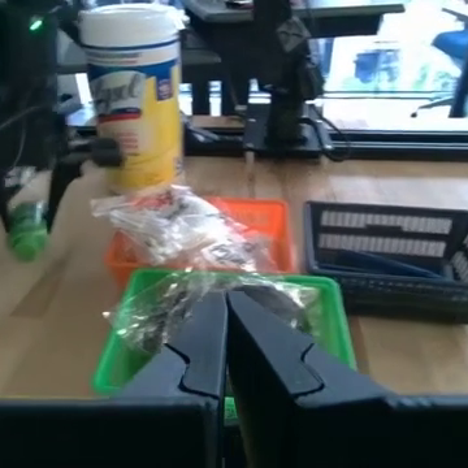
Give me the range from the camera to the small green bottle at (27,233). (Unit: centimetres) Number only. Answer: 41.3
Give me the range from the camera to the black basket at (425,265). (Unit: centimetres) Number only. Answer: 40.3
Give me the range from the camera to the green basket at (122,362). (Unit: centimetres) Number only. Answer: 27.7
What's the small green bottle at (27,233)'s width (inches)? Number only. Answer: 1.5
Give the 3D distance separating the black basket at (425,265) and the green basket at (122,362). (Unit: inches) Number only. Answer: 12.0
